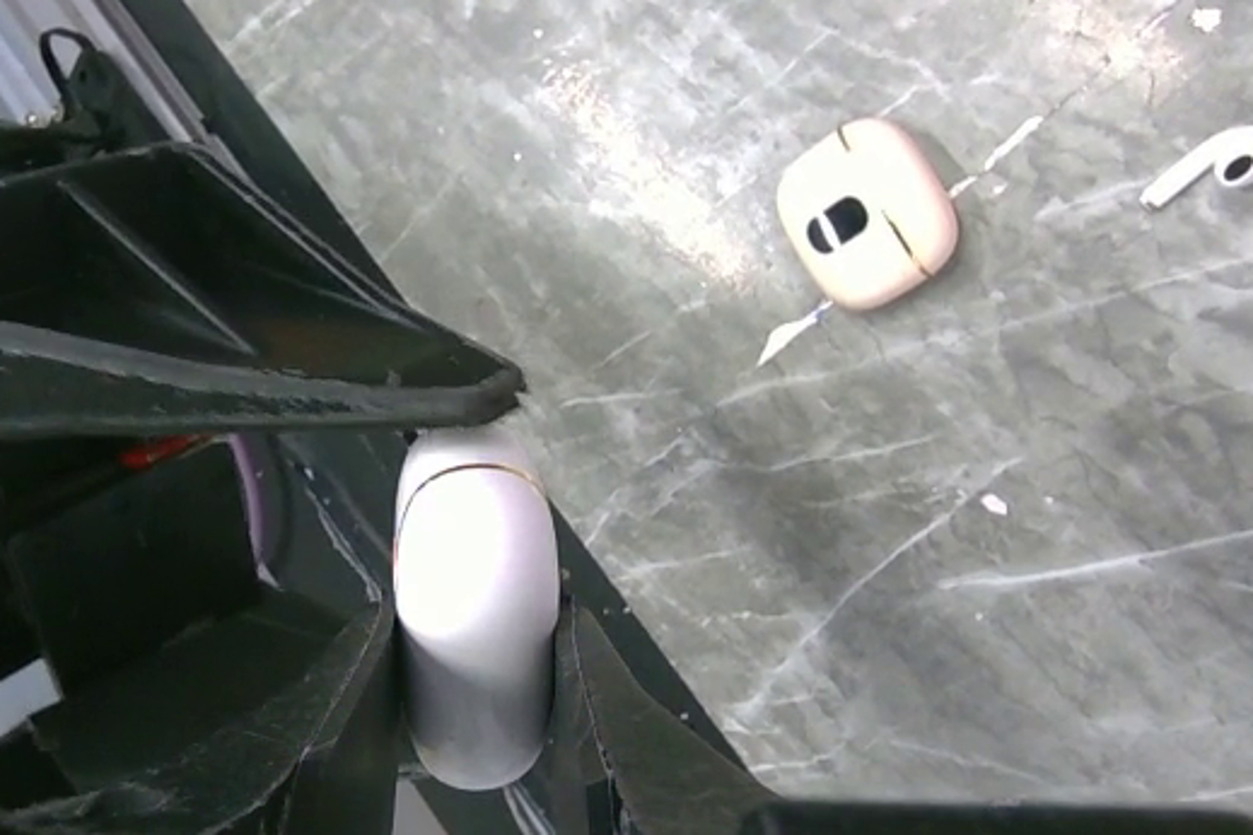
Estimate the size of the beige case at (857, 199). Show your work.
Actual span: about 5.2 cm
Edge pixels: (822, 142), (912, 287)
Span in pixels = sqrt((912 - 822)^2 + (287 - 142)^2) = 171 px
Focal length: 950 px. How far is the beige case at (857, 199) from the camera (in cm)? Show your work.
Depth = focal length * actual span / span in pixels = 950 * 5.2 / 171 = 28.9 cm
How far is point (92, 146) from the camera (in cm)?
48.5
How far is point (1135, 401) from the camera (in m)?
0.276
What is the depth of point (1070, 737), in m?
0.304
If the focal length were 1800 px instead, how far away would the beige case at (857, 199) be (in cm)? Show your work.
Depth = focal length * actual span / span in pixels = 1800 * 5.2 / 171 = 54.7 cm
